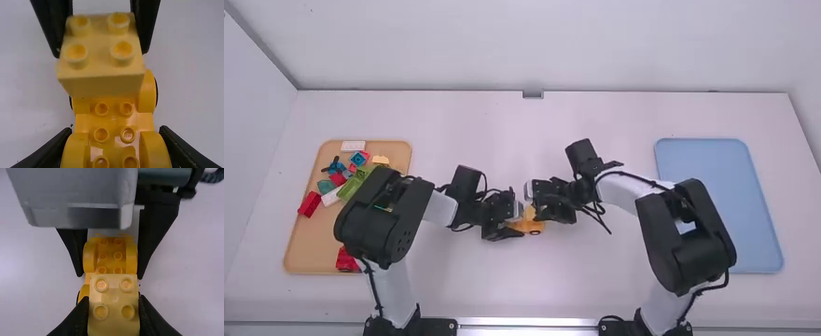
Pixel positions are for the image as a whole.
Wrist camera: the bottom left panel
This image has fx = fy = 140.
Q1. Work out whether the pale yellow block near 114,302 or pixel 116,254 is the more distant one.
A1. It's pixel 116,254.

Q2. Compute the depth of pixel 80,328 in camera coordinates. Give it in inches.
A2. It's roughly 2.6 inches from the lens.

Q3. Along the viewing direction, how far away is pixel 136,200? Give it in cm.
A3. Looks like 9.7 centimeters.

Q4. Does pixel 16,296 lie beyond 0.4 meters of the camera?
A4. No.

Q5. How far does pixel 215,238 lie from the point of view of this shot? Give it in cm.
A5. The camera is 17.5 centimeters from pixel 215,238.

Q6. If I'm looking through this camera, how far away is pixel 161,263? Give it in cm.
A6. Looks like 16.7 centimeters.

